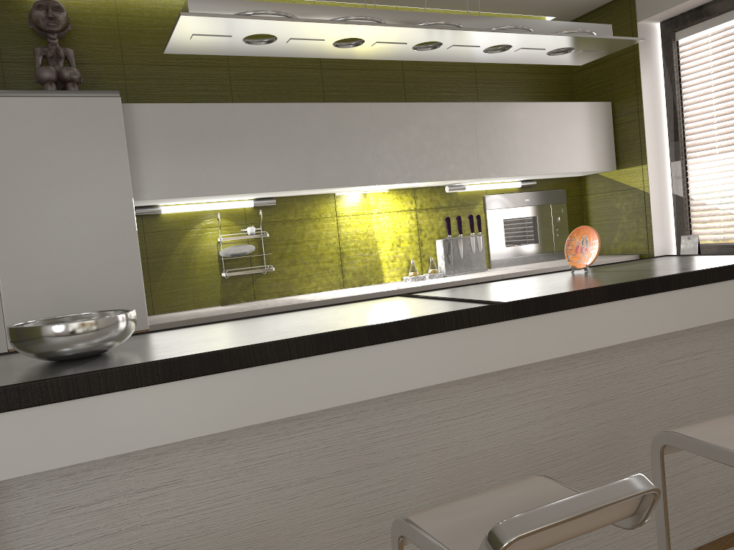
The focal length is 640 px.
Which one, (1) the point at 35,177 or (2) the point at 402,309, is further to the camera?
(1) the point at 35,177

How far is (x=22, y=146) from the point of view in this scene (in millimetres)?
2524

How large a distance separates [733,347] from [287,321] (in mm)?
1879

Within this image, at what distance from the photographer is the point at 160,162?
287 centimetres

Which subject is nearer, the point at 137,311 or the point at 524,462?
the point at 524,462

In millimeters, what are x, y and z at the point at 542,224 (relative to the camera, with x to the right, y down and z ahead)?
(1167, -335, 4216)

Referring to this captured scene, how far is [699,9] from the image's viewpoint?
3.61 m

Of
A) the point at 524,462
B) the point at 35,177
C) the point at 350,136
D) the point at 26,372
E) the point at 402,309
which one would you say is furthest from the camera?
the point at 350,136

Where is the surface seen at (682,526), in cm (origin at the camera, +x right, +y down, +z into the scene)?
(124, 99, 250)

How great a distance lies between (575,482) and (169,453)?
1.42m

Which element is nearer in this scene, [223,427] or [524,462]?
[223,427]

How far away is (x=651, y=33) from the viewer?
3861 millimetres

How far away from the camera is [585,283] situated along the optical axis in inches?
87.4

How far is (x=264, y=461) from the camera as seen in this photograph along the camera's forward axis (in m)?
1.78

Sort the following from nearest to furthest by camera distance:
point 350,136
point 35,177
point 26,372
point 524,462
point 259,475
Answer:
point 26,372 → point 259,475 → point 524,462 → point 35,177 → point 350,136

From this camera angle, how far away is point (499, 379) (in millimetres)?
2118

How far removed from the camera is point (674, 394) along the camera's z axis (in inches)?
97.4

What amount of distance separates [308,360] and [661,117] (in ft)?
10.6

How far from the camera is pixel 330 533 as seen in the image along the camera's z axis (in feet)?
6.12

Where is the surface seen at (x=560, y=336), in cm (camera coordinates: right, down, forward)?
(60, 19, 196)

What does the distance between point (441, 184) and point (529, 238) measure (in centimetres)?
81

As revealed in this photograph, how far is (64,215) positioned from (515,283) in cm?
184

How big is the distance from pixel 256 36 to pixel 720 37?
8.45 feet
